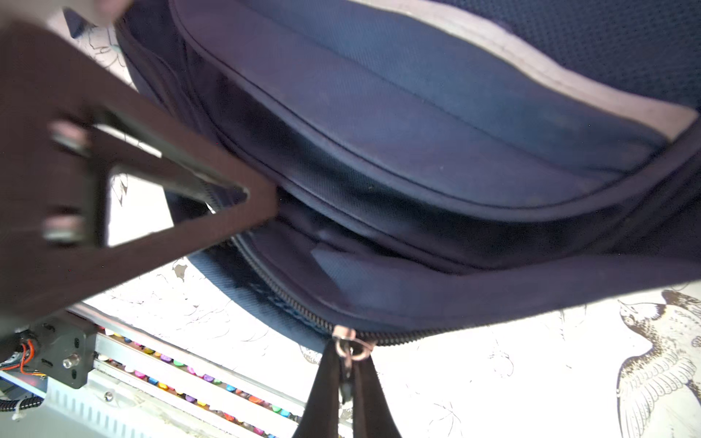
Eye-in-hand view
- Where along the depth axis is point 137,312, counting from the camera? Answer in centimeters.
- 24.4 centimetres
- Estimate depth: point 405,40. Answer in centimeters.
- 8.0 centimetres
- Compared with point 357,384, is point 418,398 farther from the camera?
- yes
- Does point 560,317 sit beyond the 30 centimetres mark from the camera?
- no
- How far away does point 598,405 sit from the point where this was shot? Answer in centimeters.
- 18.1 centimetres
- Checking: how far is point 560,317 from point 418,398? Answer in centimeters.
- 12.3 centimetres
